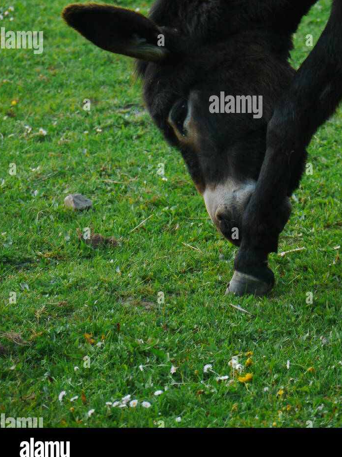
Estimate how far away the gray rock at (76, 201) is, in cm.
564.5
